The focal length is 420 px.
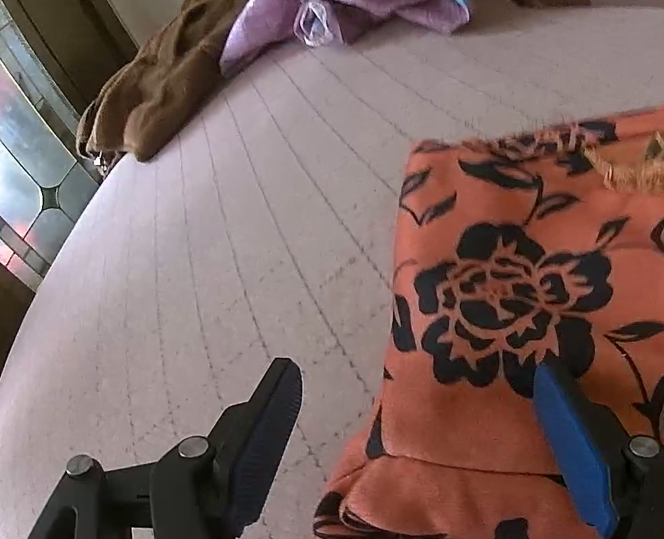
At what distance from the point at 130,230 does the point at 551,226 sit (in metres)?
0.352

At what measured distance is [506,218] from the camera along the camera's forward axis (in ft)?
0.531

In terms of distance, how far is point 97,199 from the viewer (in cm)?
47.9

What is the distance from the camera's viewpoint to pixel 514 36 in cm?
29.8

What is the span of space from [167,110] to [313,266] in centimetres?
33.3

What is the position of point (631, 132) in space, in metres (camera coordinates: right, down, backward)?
(0.151, -0.071, -0.164)

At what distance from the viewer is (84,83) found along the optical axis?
2.458ft

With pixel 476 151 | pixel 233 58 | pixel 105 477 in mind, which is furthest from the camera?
pixel 233 58

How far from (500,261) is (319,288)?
9.5 centimetres

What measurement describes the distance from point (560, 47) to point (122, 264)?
1.335ft

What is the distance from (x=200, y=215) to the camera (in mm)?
312

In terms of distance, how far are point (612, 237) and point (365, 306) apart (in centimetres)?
11.3

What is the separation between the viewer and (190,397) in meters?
0.206

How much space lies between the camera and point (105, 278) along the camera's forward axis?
0.332 meters

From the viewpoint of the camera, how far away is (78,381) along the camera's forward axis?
0.265 metres

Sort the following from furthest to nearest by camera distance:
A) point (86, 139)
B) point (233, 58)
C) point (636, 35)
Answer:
point (86, 139), point (233, 58), point (636, 35)

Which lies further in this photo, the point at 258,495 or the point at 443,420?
the point at 443,420

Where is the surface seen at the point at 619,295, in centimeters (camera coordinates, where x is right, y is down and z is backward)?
(9.9, 1.0, -11.9)

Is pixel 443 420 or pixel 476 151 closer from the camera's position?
pixel 443 420

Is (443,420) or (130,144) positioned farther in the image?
(130,144)

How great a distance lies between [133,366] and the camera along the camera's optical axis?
243 mm

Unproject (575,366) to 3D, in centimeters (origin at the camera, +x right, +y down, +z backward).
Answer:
(7.4, 3.1, -11.1)

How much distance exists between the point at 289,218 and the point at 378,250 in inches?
2.87
